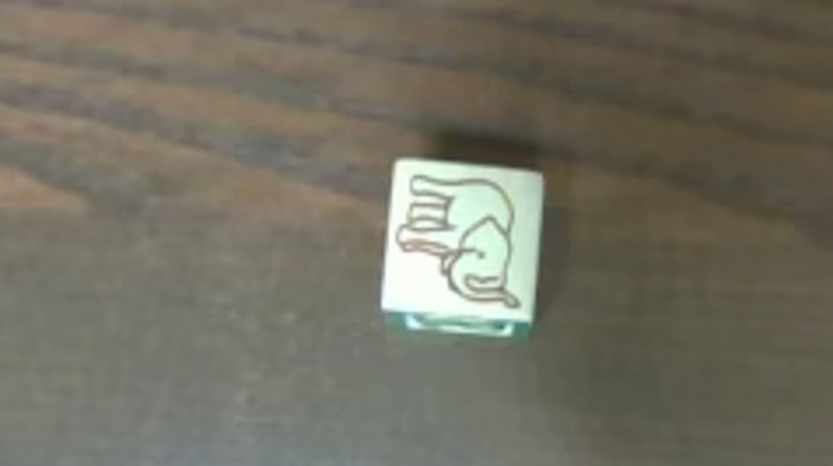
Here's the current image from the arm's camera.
- Would you mind estimating how wide the block at (467, 208) is, in inches?
- 1.1in.
- distance camera the block at (467, 208)
(Unit: inches)
- 8.8in.
